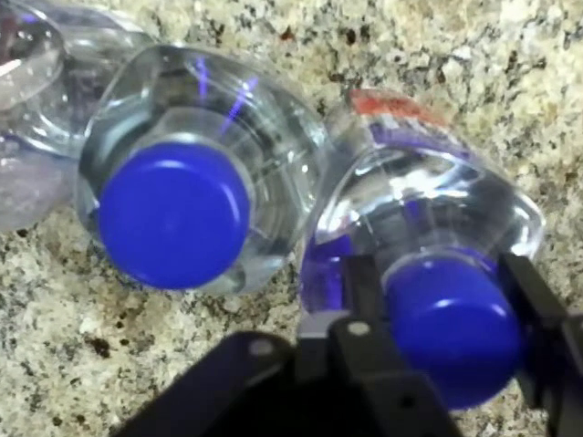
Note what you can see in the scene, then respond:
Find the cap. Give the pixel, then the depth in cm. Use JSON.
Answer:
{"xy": [452, 333], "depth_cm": 13.7}

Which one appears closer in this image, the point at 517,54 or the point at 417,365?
the point at 417,365

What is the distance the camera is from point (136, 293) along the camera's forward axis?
12.94 inches

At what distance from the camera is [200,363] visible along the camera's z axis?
11.5 cm

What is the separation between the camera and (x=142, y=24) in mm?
298

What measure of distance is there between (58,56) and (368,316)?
0.355 ft

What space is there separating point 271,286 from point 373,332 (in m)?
0.204

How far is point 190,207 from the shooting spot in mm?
134

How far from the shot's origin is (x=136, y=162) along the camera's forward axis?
13.3 centimetres

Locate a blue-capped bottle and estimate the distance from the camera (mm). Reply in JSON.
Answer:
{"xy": [432, 191], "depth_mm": 170}

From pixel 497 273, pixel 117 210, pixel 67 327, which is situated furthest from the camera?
pixel 67 327

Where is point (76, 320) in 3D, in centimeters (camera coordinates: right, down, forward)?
(-10.5, 5.0, 33.2)

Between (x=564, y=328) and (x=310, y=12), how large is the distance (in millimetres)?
209

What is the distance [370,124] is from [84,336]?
0.657 ft

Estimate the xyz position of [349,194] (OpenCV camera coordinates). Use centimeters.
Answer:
(1.6, -0.6, 17.9)

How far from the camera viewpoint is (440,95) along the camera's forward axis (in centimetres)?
30.5

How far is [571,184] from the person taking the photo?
316 mm

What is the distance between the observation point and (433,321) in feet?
0.448

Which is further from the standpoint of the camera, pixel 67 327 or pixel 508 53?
pixel 67 327
